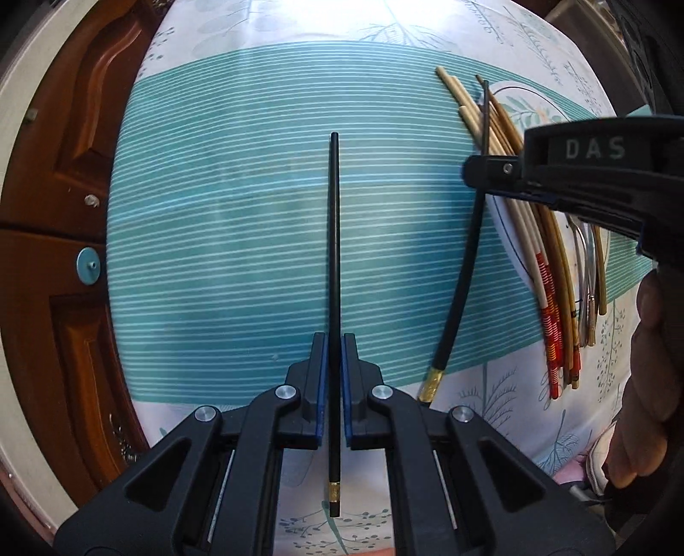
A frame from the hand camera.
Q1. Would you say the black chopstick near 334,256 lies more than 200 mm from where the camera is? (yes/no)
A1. No

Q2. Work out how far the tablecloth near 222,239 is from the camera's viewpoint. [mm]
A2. Around 128 mm

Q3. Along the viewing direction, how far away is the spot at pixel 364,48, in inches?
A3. Around 5.5 in

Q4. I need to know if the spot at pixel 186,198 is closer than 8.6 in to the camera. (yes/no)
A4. Yes

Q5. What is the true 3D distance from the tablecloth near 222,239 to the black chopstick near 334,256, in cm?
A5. Around 5.9 cm

